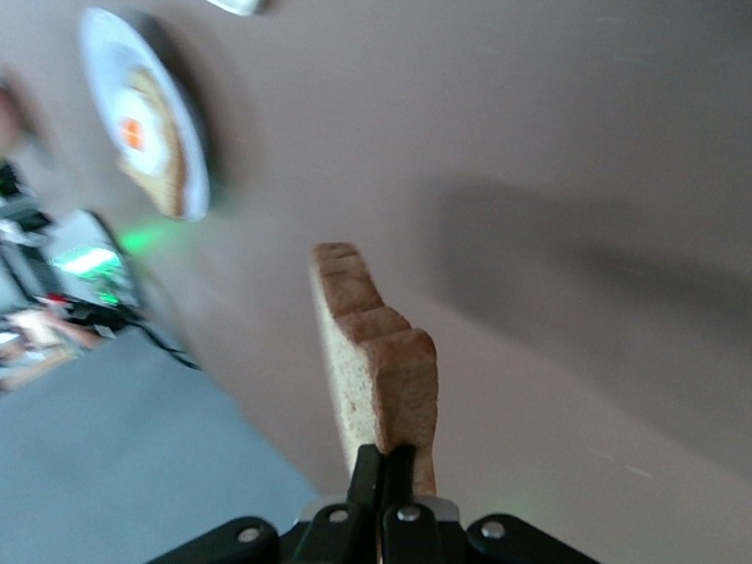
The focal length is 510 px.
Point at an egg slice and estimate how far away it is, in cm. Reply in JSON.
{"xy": [143, 143], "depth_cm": 54.1}
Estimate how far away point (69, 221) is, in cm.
99.2
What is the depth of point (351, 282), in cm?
18.6
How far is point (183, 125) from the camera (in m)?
0.479
